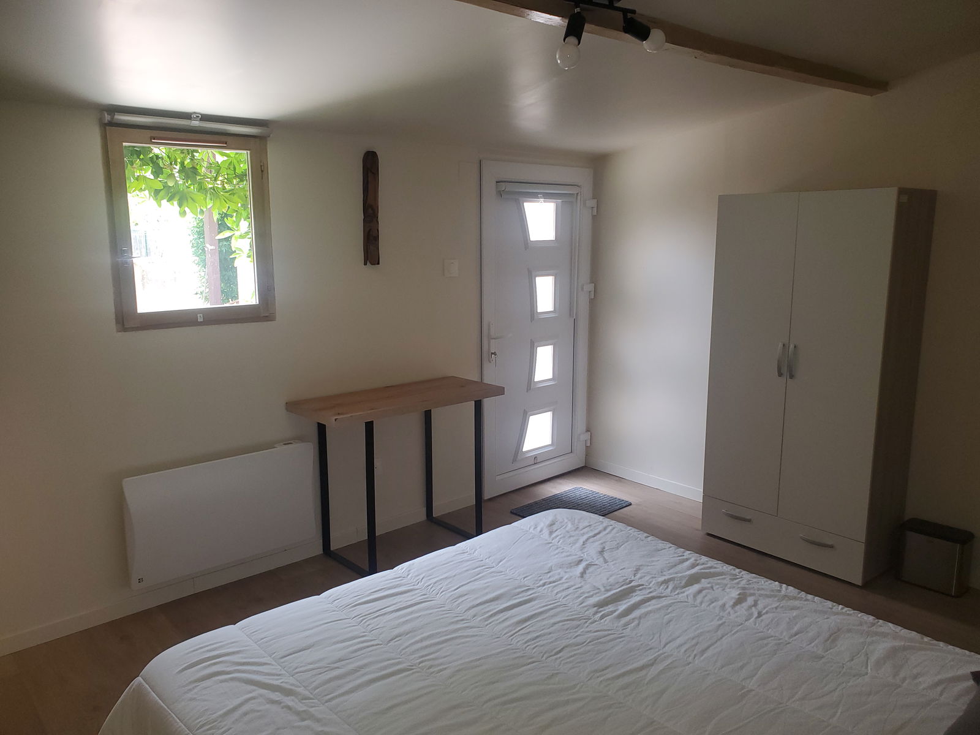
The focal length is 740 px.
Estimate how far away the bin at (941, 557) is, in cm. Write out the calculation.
Edge pixels: (936, 522), (936, 592)
True span ≈ 30.9 cm
Span in the image = 592 − 522 = 70 px
Depth = focal length × true span ÷ span in the image = 740 × 30.9 ÷ 70 = 326.7 cm
